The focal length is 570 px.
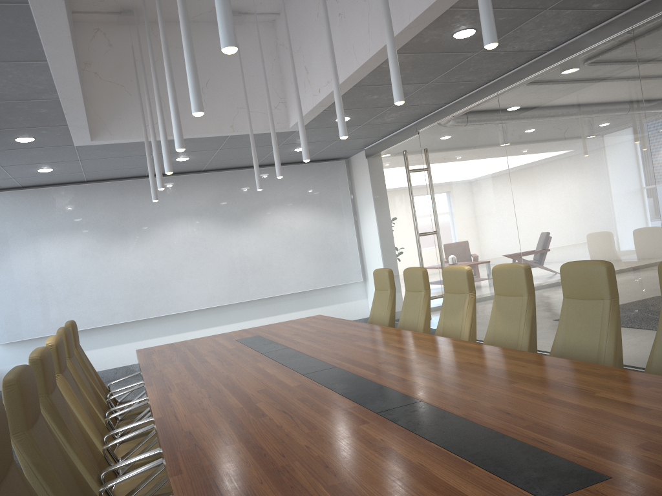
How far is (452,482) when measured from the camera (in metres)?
1.96

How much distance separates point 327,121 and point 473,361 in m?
5.14

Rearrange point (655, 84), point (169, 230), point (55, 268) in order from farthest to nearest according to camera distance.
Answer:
point (169, 230)
point (55, 268)
point (655, 84)

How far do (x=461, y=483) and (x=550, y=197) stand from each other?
5230 millimetres

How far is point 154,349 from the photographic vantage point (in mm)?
6473

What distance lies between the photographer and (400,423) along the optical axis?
2.65 m

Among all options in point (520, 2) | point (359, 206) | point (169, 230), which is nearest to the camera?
point (520, 2)

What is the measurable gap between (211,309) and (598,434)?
9.15 m

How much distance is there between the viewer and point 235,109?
7811 mm

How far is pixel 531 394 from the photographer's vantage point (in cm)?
280

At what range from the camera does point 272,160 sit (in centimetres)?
1066

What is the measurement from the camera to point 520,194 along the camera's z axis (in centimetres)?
701

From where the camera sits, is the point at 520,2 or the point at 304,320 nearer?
the point at 520,2

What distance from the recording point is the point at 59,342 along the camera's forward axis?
412cm

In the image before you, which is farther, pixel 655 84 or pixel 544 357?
pixel 655 84

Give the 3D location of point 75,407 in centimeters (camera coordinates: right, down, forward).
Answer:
(-178, 112, 401)

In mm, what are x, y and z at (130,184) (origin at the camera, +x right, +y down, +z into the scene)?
(-3546, -1125, 10127)

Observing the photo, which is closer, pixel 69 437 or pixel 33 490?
pixel 33 490

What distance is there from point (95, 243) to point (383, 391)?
314 inches

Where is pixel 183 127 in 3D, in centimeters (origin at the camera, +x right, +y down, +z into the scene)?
(-194, -159, 755)

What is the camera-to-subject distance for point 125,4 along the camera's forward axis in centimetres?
688

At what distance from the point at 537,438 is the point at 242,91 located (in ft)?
21.8

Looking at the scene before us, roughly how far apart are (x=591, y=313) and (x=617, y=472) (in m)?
2.17
